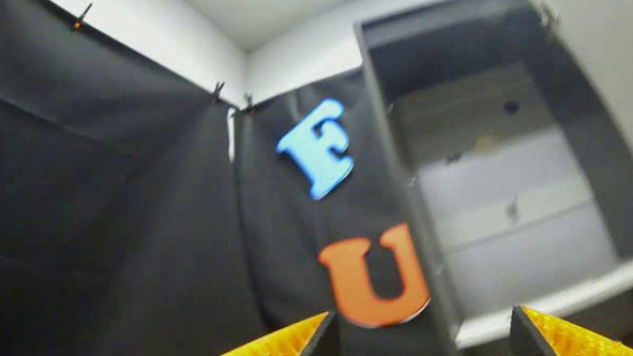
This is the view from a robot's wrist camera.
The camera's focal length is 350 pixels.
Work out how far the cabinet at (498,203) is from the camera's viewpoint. 22.5 inches.
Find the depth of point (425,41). 21.8 inches.
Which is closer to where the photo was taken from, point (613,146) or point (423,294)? Point (613,146).
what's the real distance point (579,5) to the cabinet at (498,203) 16.8 inches.
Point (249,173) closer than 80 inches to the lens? Yep.
